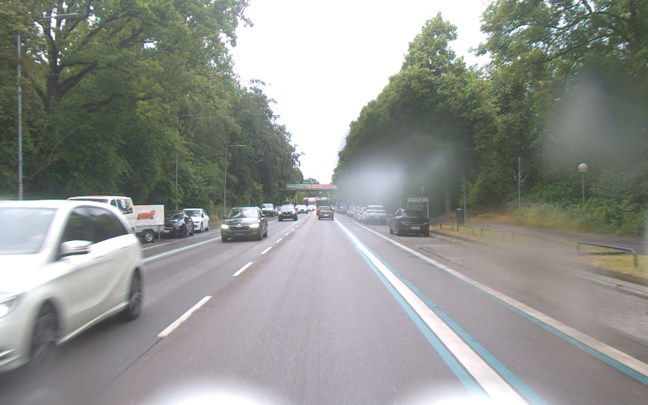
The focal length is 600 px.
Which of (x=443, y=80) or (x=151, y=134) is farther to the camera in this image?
(x=151, y=134)

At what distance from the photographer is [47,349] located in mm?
5559

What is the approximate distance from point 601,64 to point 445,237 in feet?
36.5

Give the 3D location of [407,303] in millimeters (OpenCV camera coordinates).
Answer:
(1353, 1562, 9689)

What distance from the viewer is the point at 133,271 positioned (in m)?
7.87

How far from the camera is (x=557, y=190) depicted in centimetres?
3997

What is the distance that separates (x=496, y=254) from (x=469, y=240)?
18.2 ft

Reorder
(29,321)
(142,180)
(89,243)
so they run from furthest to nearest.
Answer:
(142,180)
(89,243)
(29,321)

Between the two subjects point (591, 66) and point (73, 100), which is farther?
point (73, 100)

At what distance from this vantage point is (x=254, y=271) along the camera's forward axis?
45.4ft

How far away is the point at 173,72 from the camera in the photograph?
28.5 meters

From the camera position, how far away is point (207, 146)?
64.3 metres

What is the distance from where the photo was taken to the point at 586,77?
21343mm

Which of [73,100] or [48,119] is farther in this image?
[73,100]

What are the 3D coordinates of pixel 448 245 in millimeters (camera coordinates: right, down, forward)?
(5134, 1696, 24487)

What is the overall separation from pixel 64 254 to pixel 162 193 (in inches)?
1582

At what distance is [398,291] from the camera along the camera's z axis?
10.9 m

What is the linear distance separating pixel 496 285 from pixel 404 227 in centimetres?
1949

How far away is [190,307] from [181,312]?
1.38 feet

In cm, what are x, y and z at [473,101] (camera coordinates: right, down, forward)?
(800, -516, 3188)

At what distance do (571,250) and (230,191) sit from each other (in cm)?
5905

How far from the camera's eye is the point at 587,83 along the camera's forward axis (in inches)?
808

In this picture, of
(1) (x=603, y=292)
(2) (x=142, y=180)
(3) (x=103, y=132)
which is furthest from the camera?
(2) (x=142, y=180)
